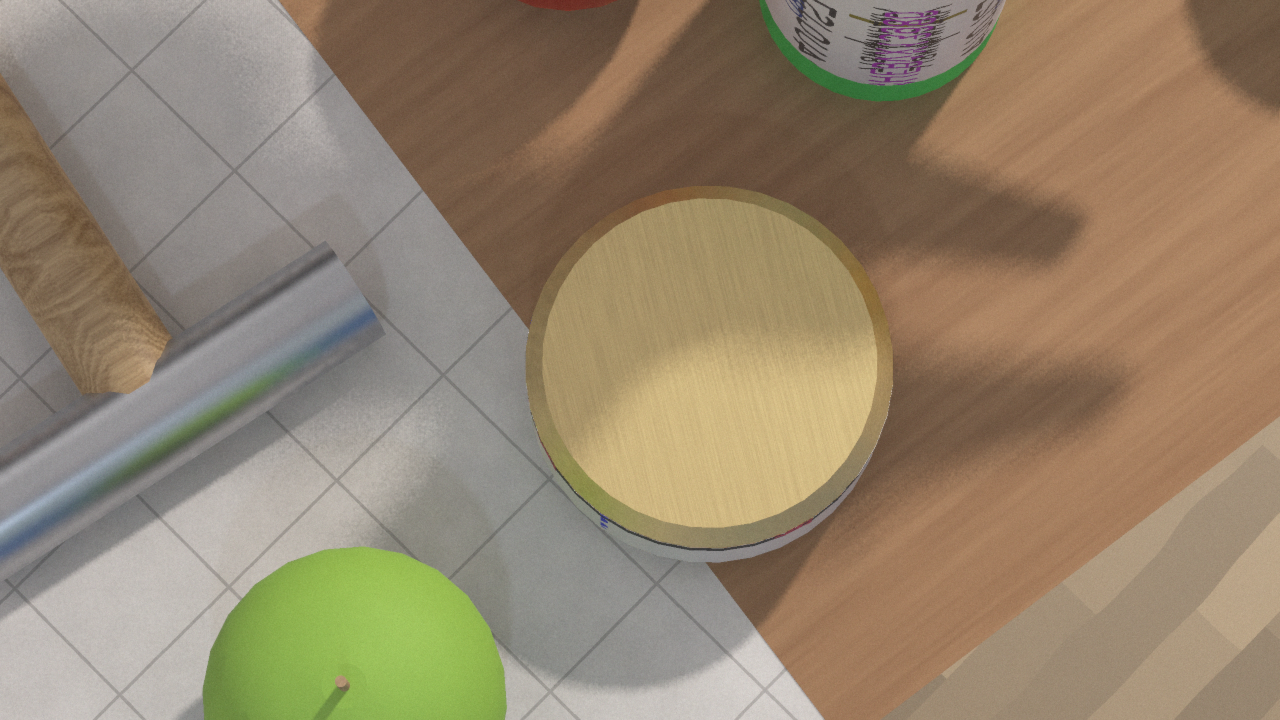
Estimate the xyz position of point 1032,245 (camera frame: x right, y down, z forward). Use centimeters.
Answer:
(9.5, -2.8, 84.6)

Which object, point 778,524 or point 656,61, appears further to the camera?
point 656,61

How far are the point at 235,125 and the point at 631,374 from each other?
0.123 metres

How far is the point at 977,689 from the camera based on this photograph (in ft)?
4.767

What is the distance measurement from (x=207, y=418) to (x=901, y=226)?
0.173 m

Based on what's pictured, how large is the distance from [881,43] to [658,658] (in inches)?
6.05

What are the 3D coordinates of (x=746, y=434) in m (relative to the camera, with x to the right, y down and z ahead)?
(0.024, 0.017, 0.802)

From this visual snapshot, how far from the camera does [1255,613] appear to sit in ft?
4.787

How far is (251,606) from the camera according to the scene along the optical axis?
2.561 feet

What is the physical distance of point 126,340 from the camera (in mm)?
816

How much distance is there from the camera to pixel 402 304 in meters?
0.843

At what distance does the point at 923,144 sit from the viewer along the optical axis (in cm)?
85.1

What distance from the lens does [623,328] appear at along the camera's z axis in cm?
80.6

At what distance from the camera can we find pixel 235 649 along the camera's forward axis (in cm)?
77.5

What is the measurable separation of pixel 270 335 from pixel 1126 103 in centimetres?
21.5

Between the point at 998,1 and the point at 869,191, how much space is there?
0.064 meters

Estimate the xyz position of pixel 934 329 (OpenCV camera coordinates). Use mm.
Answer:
(71, -7, 842)

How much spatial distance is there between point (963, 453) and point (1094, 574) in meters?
0.639

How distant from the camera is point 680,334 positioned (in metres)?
0.806
